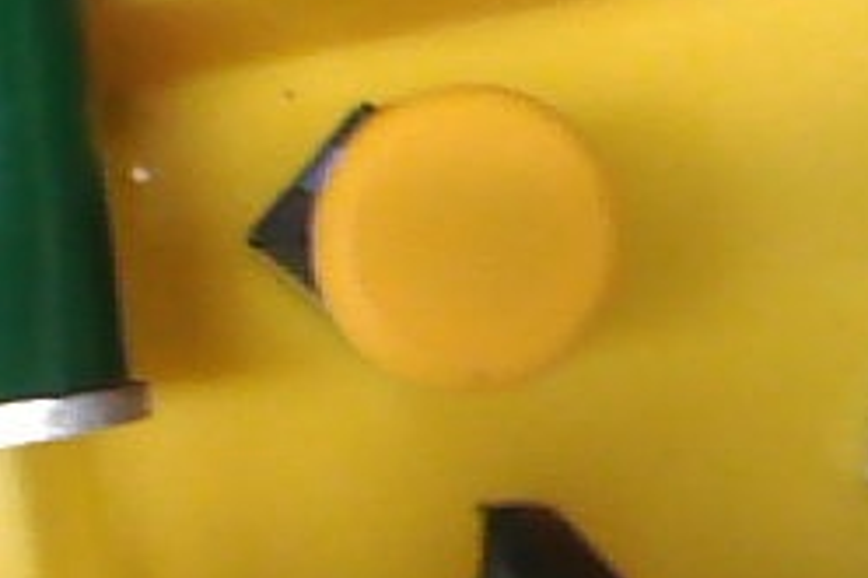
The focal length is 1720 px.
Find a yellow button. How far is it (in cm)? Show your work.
Position in the image: (467, 222)
Edge pixels: (313, 238), (614, 238)
Apparent size = 614 - 313 = 301 px
Real size ≈ 3.6 cm
Distance = focal length * real size / apparent size = 1720 * 3.6 / 301 = 20.6 cm
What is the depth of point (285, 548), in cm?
27.8
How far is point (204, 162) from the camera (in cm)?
28.1
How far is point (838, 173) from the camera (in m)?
0.288
